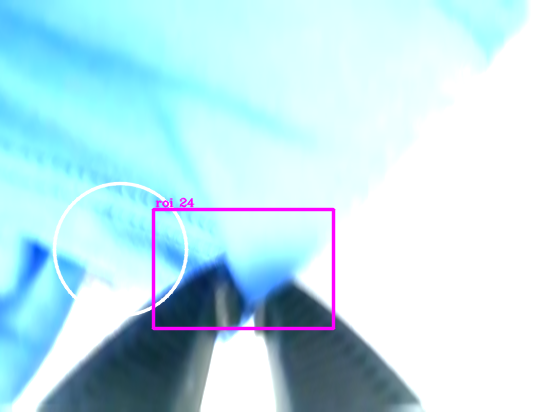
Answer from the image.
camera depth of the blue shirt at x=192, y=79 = 0.104 meters
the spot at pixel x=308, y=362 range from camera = 0.096 meters
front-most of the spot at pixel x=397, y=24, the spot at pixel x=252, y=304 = the spot at pixel x=397, y=24
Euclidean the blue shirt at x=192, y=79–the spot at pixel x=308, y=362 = 0.064 meters
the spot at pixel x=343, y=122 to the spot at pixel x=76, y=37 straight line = 0.060 meters
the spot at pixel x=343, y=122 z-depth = 0.105 meters
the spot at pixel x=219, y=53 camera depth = 0.100 meters
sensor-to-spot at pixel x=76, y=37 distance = 0.102 meters
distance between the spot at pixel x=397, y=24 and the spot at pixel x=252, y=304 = 0.076 meters
